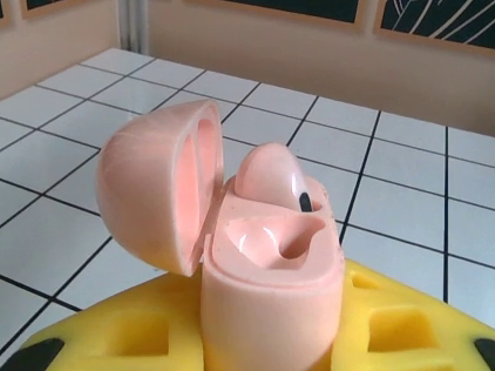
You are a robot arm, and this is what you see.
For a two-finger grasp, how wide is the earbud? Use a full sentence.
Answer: From the image, the width of the earbud is estimated at 1.2 cm.
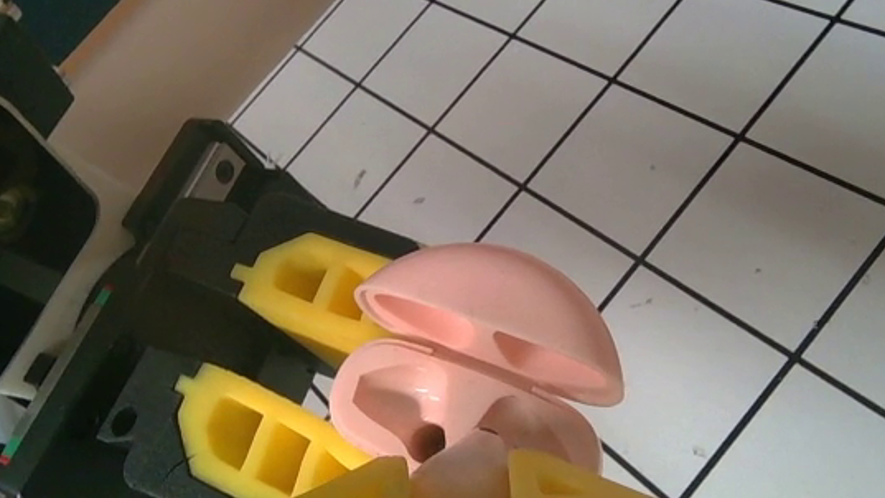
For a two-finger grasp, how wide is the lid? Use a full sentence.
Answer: From the image, the width of the lid is estimated at 2.0 cm.
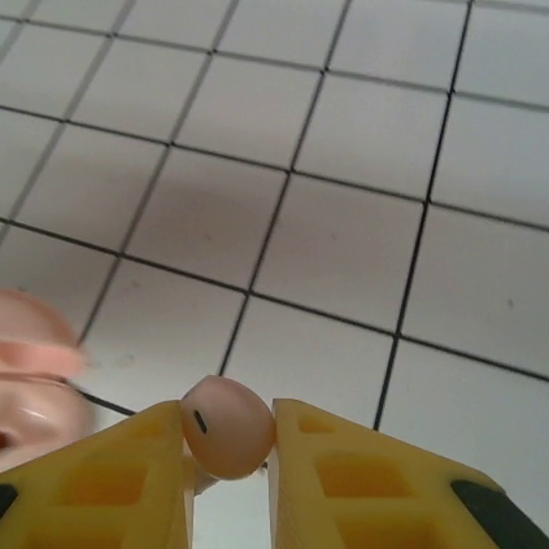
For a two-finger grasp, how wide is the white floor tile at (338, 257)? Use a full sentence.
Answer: From the image, the width of the white floor tile at (338, 257) is estimated at 9.3 cm.
